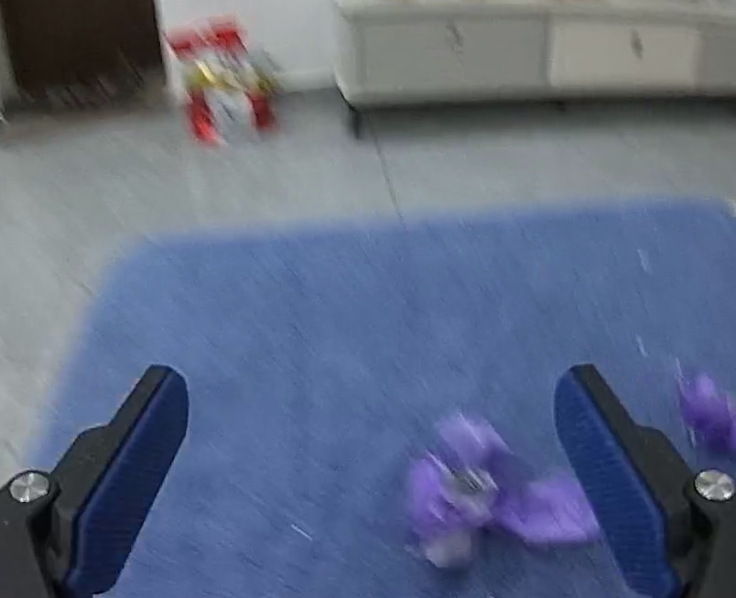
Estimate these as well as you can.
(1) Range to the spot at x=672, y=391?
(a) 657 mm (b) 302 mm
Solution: b
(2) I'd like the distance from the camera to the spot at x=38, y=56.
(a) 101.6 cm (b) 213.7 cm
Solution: b
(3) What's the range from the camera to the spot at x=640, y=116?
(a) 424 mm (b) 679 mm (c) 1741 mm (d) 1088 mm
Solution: c
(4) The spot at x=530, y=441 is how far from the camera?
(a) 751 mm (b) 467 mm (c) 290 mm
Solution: c
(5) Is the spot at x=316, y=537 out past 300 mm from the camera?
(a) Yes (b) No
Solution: b
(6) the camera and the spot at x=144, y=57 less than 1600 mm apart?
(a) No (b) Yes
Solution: a
